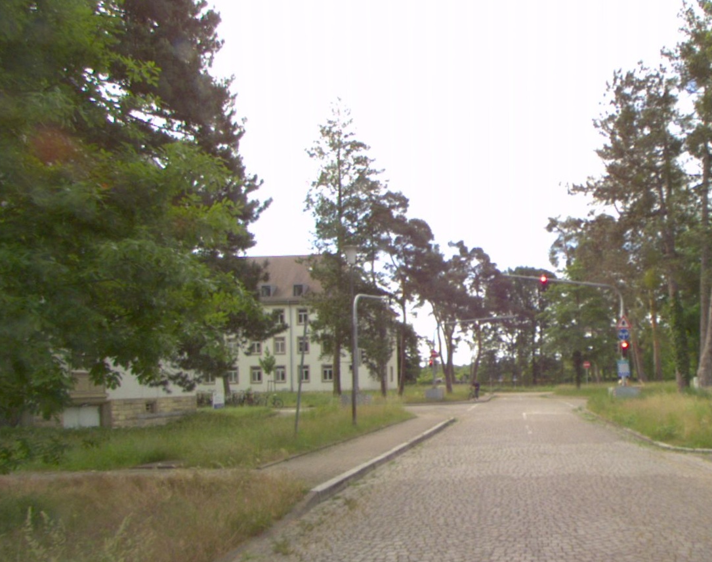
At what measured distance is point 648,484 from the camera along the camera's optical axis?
8.04 meters

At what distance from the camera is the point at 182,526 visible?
246 inches

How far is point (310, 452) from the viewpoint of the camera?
12.9m

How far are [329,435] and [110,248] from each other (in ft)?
32.0

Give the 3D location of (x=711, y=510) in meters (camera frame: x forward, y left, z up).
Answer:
(6.40, -4.43, -2.81)

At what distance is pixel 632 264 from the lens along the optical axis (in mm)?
34308

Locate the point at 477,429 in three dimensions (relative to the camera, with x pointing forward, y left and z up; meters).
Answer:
(19.38, -4.10, -4.97)

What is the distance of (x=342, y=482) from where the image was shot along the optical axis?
9631mm

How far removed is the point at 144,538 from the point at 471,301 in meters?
48.5

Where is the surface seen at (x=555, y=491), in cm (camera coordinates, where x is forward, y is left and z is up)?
(797, -288, -302)

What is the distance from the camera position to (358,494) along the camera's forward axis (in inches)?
363

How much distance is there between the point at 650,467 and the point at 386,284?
124ft

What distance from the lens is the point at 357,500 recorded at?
867cm

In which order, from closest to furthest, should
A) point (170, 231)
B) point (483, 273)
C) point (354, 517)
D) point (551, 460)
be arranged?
point (354, 517) < point (170, 231) < point (551, 460) < point (483, 273)

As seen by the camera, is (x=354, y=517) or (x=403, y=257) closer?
(x=354, y=517)

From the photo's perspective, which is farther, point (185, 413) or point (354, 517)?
point (185, 413)

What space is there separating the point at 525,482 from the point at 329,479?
3304 millimetres

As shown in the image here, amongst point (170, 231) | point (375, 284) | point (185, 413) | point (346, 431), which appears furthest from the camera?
point (375, 284)

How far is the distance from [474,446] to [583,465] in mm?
4428

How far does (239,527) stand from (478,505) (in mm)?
2985

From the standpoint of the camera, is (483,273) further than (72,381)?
Yes

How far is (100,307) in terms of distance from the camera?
321 inches

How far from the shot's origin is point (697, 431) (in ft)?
39.8
